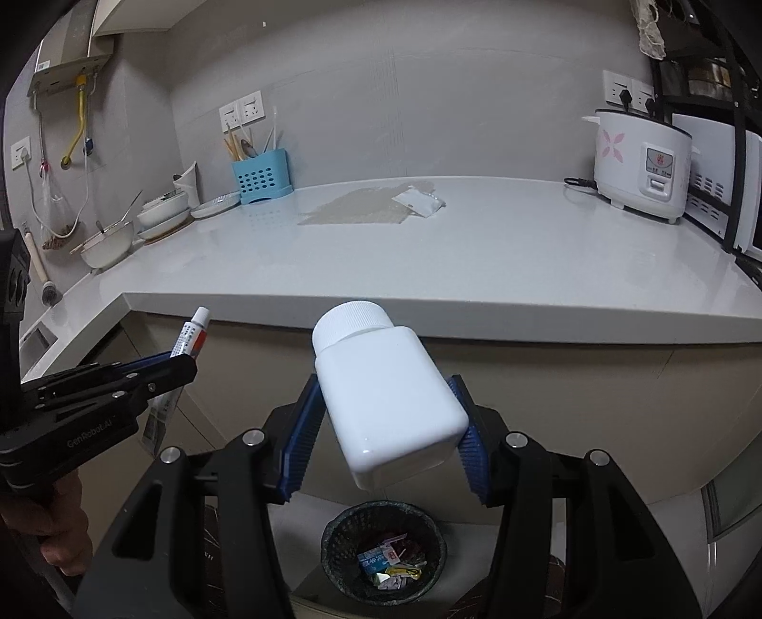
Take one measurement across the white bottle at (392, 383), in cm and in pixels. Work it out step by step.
True size ≈ 3.8 cm
Opposite edges: (327, 410), (435, 366)
Apparent size = √((435 - 327)² + (410 - 366)²) = 117 px
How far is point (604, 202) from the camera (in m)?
0.46
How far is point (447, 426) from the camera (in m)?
0.08
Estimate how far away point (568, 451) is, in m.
0.34
